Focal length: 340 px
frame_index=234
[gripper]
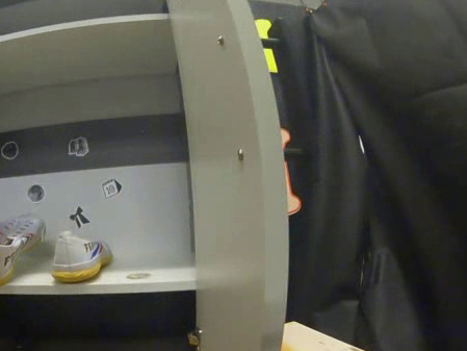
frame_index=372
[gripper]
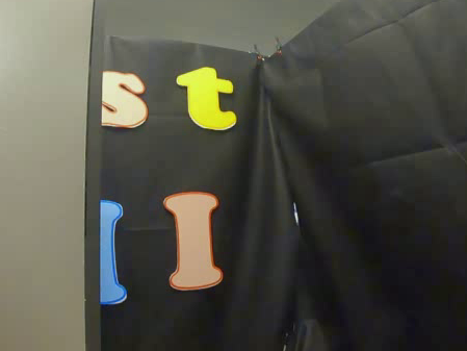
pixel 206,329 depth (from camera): 32.3 inches
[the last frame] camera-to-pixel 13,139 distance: 10.9 inches
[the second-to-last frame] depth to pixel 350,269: 38.7 inches
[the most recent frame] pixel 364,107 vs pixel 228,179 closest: pixel 364,107
